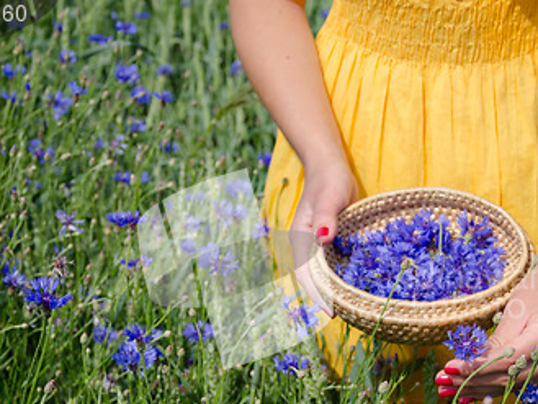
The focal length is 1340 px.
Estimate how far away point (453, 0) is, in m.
1.453
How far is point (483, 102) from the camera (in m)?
1.481
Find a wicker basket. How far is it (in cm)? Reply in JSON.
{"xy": [421, 311], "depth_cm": 129.2}
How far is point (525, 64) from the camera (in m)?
1.480
